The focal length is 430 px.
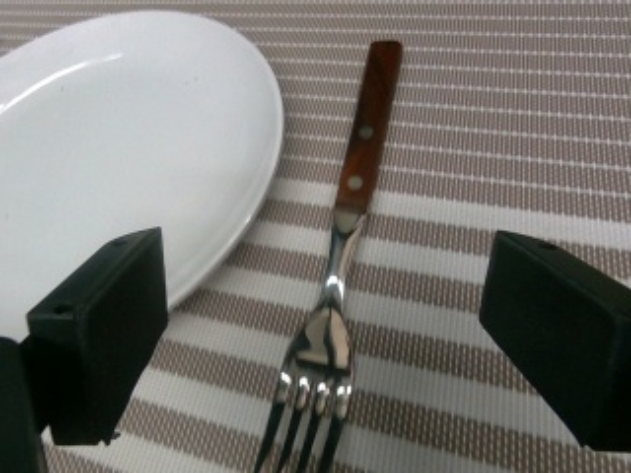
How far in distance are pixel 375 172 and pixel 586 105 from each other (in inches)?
3.76

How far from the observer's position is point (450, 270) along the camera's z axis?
15.9cm

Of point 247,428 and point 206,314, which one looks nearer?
point 247,428

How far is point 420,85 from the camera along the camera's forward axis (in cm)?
20.6

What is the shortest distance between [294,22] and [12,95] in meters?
0.17

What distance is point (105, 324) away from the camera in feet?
0.23

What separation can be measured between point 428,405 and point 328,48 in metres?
0.18

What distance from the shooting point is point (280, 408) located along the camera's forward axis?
14.0 cm

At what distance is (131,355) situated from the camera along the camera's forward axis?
7.9cm

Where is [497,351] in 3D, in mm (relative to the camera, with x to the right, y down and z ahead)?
(59, 38, 144)

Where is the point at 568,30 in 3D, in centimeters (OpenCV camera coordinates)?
(12.0, -9.8, 21.3)

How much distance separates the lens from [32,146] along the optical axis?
21.1cm

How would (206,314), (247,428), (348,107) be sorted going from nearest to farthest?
1. (247,428)
2. (206,314)
3. (348,107)

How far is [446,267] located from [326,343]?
53 millimetres

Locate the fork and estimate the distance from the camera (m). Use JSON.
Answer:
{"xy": [336, 296], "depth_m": 0.155}

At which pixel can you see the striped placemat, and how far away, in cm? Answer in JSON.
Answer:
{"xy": [533, 148], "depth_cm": 18.2}

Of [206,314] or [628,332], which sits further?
[206,314]

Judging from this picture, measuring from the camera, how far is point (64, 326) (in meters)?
0.06

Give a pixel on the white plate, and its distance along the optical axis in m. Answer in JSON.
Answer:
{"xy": [62, 168], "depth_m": 0.202}

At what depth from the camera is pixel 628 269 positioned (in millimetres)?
153
